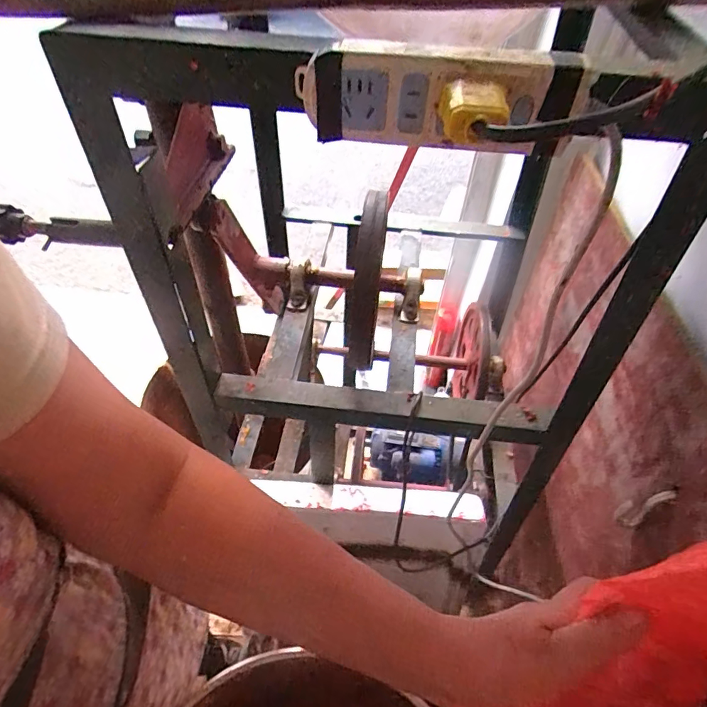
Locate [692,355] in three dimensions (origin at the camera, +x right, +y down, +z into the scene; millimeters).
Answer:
(420, 3, 565)

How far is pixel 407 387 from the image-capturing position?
0.636 meters

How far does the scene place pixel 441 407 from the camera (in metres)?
0.609

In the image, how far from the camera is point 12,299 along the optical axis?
209 millimetres

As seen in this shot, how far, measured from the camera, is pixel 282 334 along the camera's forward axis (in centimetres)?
68.6

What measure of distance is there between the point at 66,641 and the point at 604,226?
0.847 metres

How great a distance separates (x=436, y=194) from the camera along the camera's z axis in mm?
2614

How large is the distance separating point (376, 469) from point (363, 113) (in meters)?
1.140

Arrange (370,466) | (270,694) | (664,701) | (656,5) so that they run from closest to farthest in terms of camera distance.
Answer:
(664,701) → (656,5) → (270,694) → (370,466)

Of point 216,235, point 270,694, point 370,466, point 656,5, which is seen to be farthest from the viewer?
point 370,466

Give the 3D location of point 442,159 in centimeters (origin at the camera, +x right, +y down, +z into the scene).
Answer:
(50.5, -110.1, 259.1)

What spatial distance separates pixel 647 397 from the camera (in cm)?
64.7

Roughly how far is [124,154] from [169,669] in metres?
0.490

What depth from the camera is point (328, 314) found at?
1.087m

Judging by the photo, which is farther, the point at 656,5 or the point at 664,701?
the point at 656,5

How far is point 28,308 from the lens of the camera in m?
0.218

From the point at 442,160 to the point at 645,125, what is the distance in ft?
8.230

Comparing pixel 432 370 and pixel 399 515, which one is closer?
pixel 399 515

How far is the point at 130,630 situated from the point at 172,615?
10.2cm

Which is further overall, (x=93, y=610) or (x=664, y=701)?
(x=93, y=610)

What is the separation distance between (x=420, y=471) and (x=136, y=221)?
3.402ft

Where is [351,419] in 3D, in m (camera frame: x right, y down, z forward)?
(-0.002, 0.089, 0.615)

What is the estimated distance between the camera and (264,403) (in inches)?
24.15
